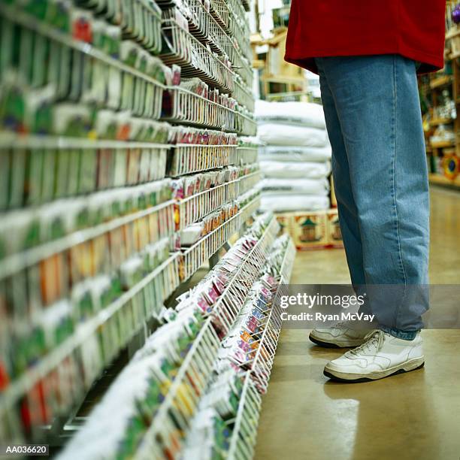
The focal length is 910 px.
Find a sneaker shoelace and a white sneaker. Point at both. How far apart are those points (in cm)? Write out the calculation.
Sneaker shoelace: pixel (370, 343), depth ≈ 272.1 cm
White sneaker: pixel (377, 358), depth ≈ 267.7 cm
Difference across the image ≈ 4.4 cm
Depth difference = 272.1 − 267.7 = 4.4 cm
Distance = √(difference across the image² + depth difference²) = √(4.4² + 4.4²) = 6.2 cm
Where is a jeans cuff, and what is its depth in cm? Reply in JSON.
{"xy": [399, 333], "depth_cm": 272.1}
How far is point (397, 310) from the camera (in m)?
2.69
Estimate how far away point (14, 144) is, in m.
1.58
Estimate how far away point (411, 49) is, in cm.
263.1
